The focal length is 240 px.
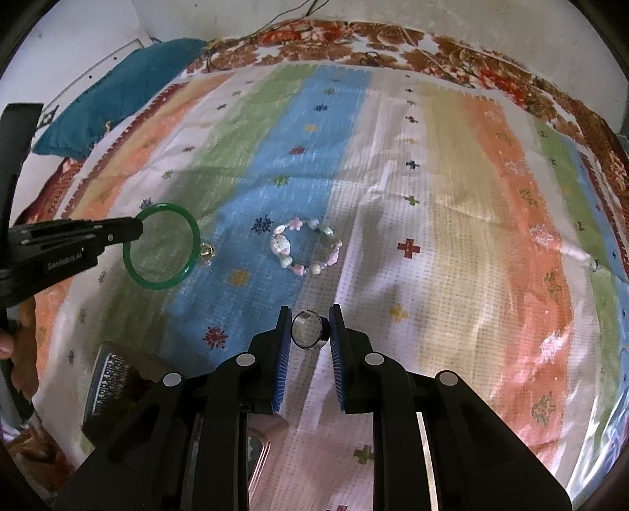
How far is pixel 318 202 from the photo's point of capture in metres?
0.237

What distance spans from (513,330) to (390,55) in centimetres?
64.3

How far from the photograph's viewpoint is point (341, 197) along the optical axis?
0.774ft

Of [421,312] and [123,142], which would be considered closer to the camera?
[421,312]

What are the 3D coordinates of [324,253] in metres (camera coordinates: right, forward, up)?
(0.009, 0.209, 0.003)

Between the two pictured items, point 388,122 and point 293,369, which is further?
point 388,122

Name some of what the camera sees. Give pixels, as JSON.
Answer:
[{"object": "beaded bracelet", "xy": [305, 248]}]

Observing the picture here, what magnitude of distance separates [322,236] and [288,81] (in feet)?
1.247

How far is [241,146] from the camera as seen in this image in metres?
0.300

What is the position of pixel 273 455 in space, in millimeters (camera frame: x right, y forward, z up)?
(-27, 118, -131)

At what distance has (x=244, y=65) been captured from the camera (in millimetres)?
494

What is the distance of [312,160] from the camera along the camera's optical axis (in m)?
0.268

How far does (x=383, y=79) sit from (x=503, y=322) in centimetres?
46.9

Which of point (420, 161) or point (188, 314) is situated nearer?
point (188, 314)

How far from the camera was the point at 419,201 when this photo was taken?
0.224 m

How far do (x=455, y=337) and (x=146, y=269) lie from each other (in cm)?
30.7

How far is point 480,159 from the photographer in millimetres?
253

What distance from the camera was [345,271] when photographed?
200mm
